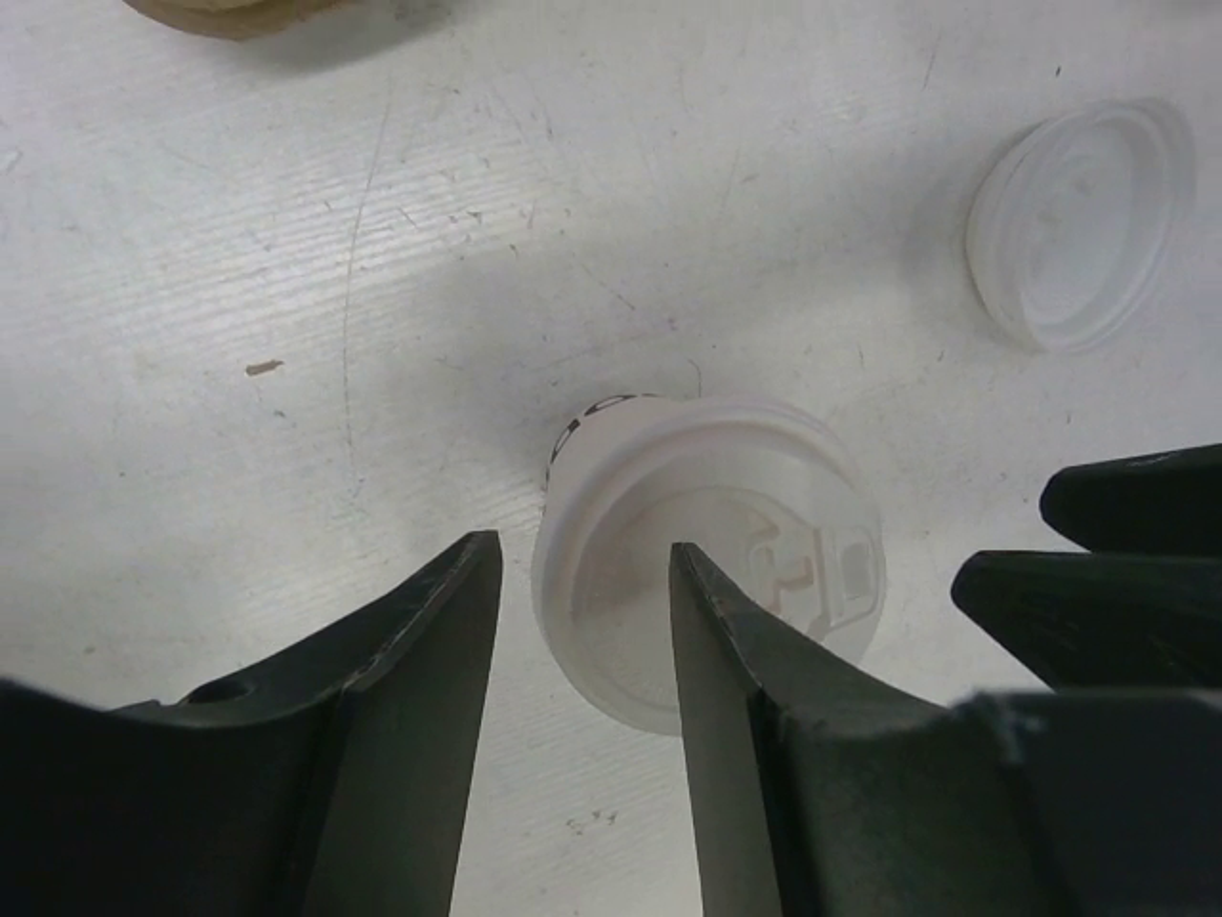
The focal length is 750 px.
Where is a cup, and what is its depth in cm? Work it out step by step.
Position in the image: (749, 478)
Edge pixels: (533, 565), (883, 565)
Span in pixels = 883 - 533 = 350 px
Physical span: about 8.4 cm
Distance = focal length * physical span / span in pixels = 750 * 8.4 / 350 = 18.0 cm
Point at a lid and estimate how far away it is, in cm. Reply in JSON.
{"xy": [1075, 220], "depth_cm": 28.5}
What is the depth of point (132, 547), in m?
0.265
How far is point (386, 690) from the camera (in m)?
0.078
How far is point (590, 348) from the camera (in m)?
0.279
